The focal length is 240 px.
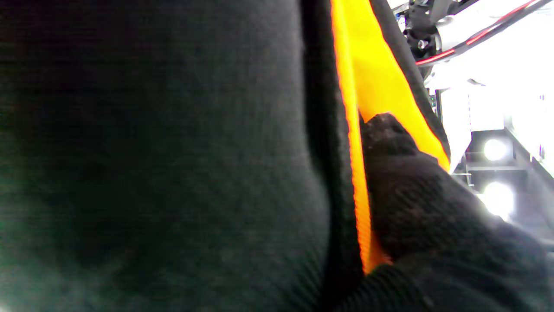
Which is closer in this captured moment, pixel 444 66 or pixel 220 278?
pixel 220 278

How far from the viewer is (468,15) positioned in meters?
0.244

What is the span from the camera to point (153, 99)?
4.5cm

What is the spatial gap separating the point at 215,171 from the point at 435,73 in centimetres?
31.8

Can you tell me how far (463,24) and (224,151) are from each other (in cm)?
32.0

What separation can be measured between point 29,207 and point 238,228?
0.038m

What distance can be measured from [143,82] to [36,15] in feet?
0.070

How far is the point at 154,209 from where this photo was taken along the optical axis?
45mm

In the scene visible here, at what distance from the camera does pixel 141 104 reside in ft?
0.146

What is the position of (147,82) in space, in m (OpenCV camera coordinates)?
(-0.023, -0.014, 0.044)

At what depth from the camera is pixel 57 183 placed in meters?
0.043

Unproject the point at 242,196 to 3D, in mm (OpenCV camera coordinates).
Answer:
(-6, 8, 48)

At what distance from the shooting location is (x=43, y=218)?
0.141 ft

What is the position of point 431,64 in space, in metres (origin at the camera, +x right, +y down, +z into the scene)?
(0.177, -0.104, 0.260)

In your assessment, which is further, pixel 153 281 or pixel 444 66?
pixel 444 66

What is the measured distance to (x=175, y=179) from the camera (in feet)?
0.150

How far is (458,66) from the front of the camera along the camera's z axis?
0.263 meters

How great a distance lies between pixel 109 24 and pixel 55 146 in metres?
0.025

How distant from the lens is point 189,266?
0.046 meters

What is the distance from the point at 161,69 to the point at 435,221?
0.223 feet

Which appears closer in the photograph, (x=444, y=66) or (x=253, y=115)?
(x=253, y=115)
